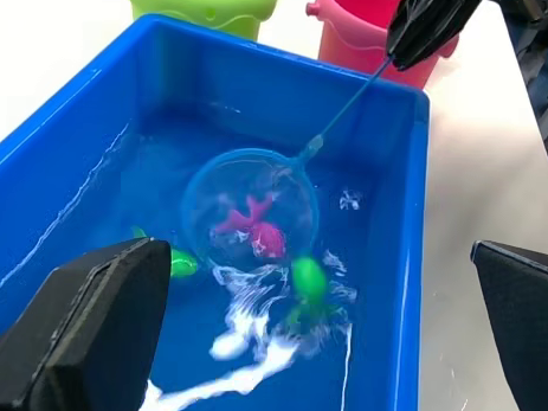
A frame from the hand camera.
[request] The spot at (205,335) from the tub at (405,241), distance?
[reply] 3.6 inches
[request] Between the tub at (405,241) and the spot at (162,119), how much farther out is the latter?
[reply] 4.8 inches
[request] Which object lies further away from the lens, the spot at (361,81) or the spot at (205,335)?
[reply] The spot at (361,81)
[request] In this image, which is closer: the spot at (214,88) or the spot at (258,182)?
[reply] The spot at (258,182)
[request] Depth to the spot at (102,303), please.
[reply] 2.5 inches
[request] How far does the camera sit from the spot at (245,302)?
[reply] 8.3 inches
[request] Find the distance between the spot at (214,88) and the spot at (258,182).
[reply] 3.2 inches
